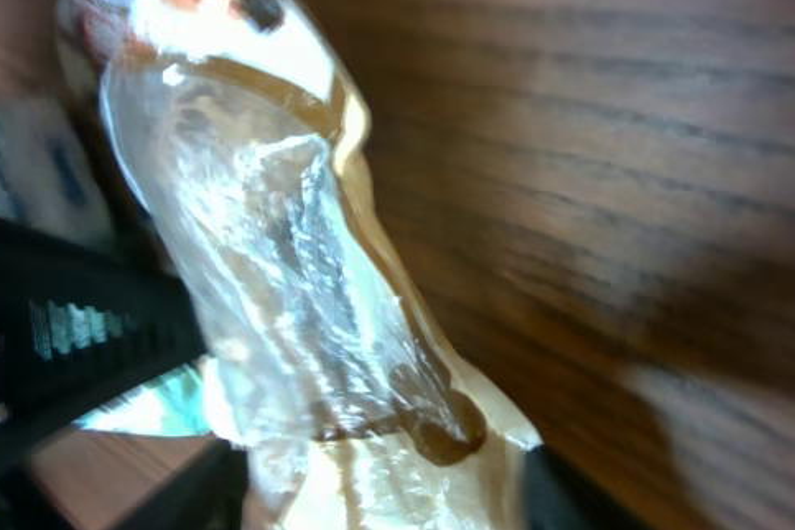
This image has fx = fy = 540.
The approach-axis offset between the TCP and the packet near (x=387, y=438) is 20 millimetres.
